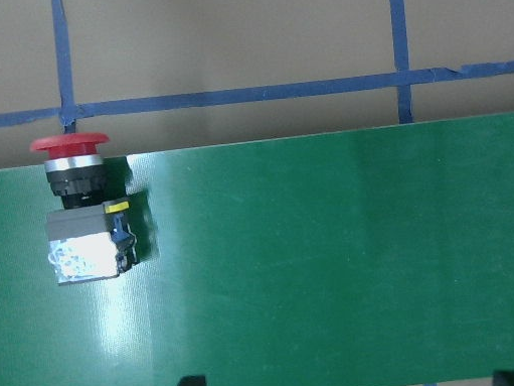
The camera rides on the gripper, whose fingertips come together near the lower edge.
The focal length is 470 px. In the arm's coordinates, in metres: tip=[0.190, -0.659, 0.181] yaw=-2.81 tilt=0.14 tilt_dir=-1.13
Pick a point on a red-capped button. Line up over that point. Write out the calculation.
Red-capped button: at (73, 143)
Where the gripper would land: (336, 317)
Gap right in the image ≈ -0.144 m
Gap up in the image ≈ 0.102 m
Image right, in the arm's axes = (cos(yaw), sin(yaw)) = (cos(-2.81), sin(-2.81)) = (-0.946, -0.326)
Image up, in the arm's axes = (-sin(yaw), cos(yaw)) = (0.326, -0.946)
Move = gap right × image right + gap up × image up = -0.144 × (-0.946, -0.326) + 0.102 × (0.326, -0.946) = (0.169, -0.050) m
Target = tip + move = (0.190, -0.659) + (0.169, -0.050) = (0.359, -0.709) m
Distance to move = √(0.169² + (-0.050)²) = 0.176 m
Lined up before moving (within 0.02 m)? 0.176 ≥ 0.02, so no
